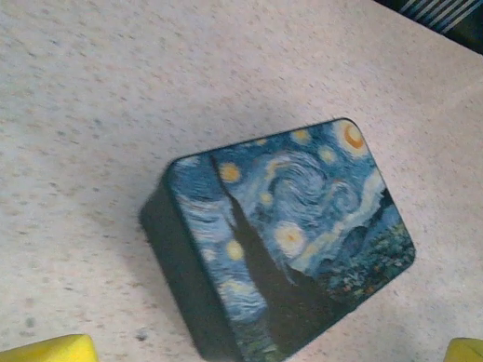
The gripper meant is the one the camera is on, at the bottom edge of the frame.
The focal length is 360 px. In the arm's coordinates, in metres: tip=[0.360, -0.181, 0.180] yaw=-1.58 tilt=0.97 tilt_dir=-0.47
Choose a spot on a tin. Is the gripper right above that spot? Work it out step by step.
Tin: at (282, 241)
Going straight down, the gripper lands at: (126, 357)
Error right in the picture ≈ 0.067 m
Error up in the picture ≈ 0.069 m
Picture right, in the arm's axes = (cos(yaw), sin(yaw)) = (cos(-1.58), sin(-1.58)) = (-0.009, -1.000)
Picture up, in the arm's axes = (-sin(yaw), cos(yaw)) = (1.000, -0.009)
Move = error right × picture right + error up × picture up = 0.067 × (-0.009, -1.000) + 0.069 × (1.000, -0.009) = (0.068, -0.068) m
Goal = tip + move = (0.360, -0.181) + (0.068, -0.068) = (0.428, -0.249) m
Distance to move = √(0.068² + (-0.068)²) = 0.096 m
Lined up (within 0.02 m)? 0.096 ≥ 0.02, so no
